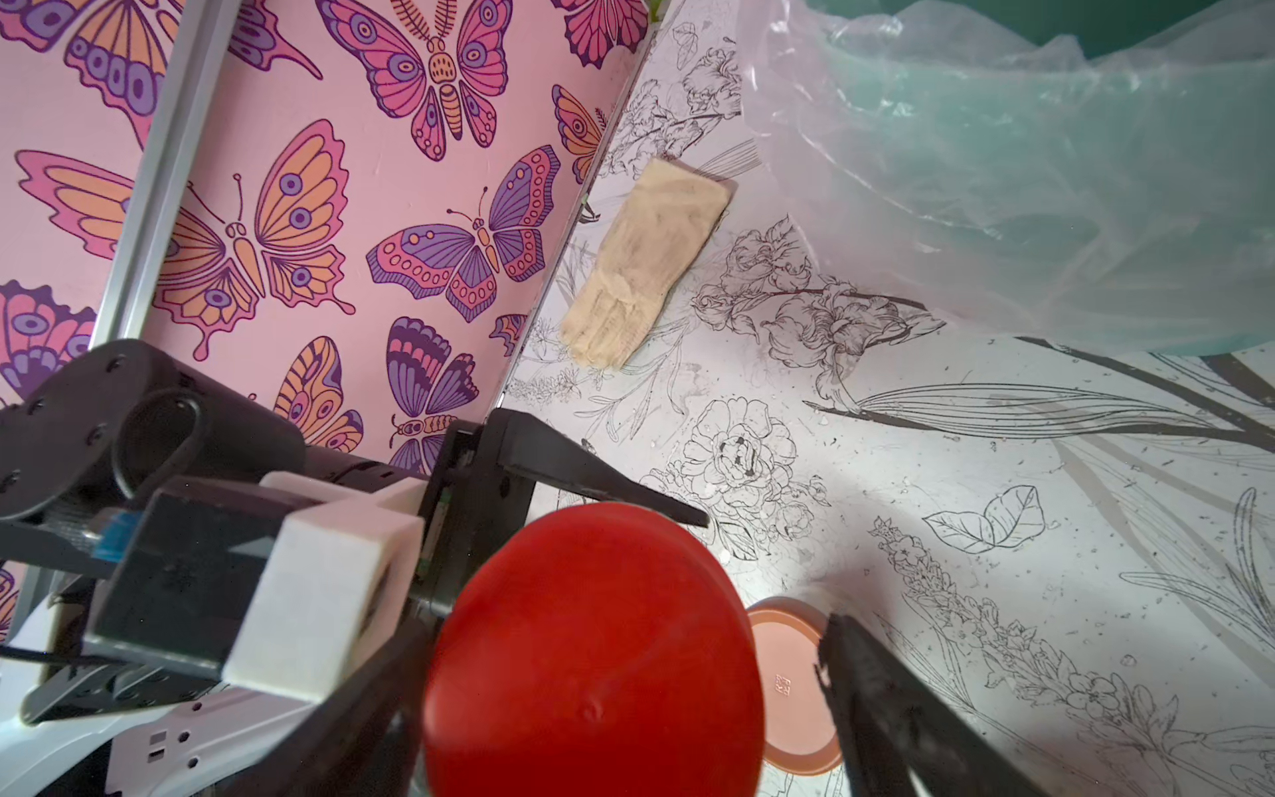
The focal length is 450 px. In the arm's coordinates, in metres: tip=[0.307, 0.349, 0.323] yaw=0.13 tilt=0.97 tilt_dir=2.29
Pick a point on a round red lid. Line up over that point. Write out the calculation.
Round red lid: at (595, 685)
Where the gripper would land: (629, 646)
Gap right in the picture ≈ 0.005 m, ignoring height (the point only appears left of the landing spot because of the viewpoint)
Gap up in the picture ≈ -0.003 m
Picture right, in the arm's axes = (cos(yaw), sin(yaw)) = (cos(0.13), sin(0.13)) = (0.992, 0.130)
Picture up, in the arm's axes = (-sin(yaw), cos(yaw)) = (-0.130, 0.992)
Move = gap right × picture right + gap up × picture up = 0.005 × (0.992, 0.130) + (-0.003) × (-0.130, 0.992) = (0.005, -0.002) m
New position = tip + move = (0.307, 0.349) + (0.005, -0.002) = (0.312, 0.347) m
Length of the move = √(0.005² + (-0.002)²) = 0.005 m
Lined up to begin with (within 0.02 m)? 0.005 < 0.02, so yes
